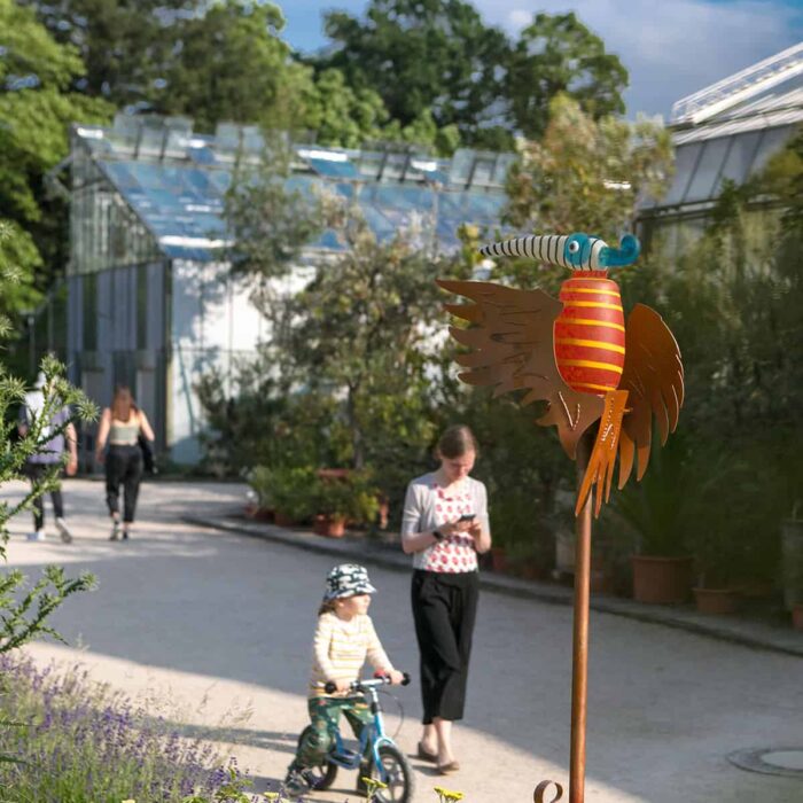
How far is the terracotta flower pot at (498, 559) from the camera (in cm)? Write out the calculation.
Endpoints: (497, 546), (500, 572)
Real size ≈ 25.4 cm
Size in the image = √((500 - 497)² + (572 - 546)²) = 26 px
Focal length ≈ 1620 px
Distance = focal length · real size / size in the image = 1620 · 25.4 / 26 = 1582.6 cm
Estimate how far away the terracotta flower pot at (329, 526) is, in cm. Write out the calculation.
Endpoints: (313, 526), (346, 526)
Real size ≈ 39.6 cm
Size in the image = 346 - 313 = 33 px
Distance = focal length · real size / size in the image = 1620 · 39.6 / 33 = 1944.0 cm
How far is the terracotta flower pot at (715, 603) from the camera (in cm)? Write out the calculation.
Endpoints: (694, 600), (737, 601)
Real size ≈ 32.9 cm
Size in the image = √((737 - 694)² + (601 - 600)²) = 43 px
Distance = focal length · real size / size in the image = 1620 · 32.9 / 43 = 1239.5 cm
